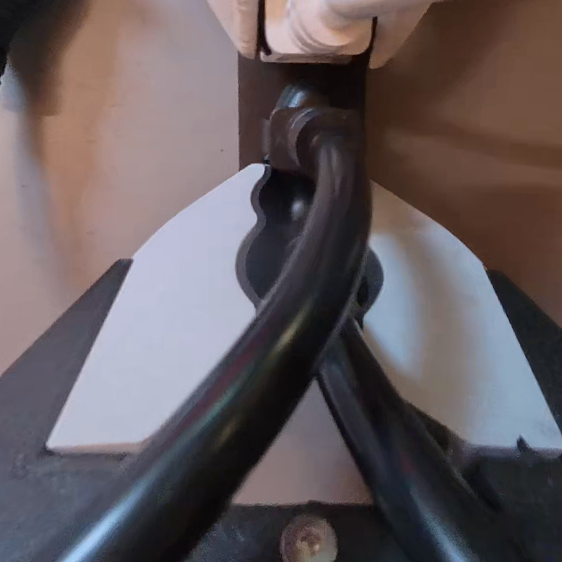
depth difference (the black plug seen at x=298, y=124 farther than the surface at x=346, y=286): 4.0 centimeters
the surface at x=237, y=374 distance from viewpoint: 5.6 centimeters
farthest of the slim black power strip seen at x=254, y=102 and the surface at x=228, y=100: the surface at x=228, y=100
